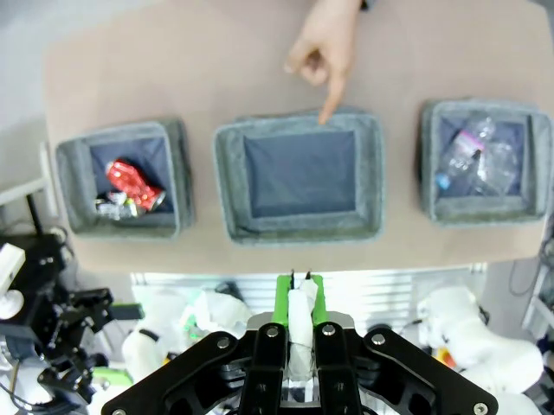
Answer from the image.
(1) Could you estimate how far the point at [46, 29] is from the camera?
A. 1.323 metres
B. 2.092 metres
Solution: A
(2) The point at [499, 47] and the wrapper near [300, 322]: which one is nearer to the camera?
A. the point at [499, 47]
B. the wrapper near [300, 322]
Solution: B
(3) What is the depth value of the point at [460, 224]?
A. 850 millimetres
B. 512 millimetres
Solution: B
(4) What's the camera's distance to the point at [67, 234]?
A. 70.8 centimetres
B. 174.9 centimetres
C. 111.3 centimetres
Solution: B
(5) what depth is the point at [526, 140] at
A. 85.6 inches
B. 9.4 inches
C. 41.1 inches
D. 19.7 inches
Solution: D
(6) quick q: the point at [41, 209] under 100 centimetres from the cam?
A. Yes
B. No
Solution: B
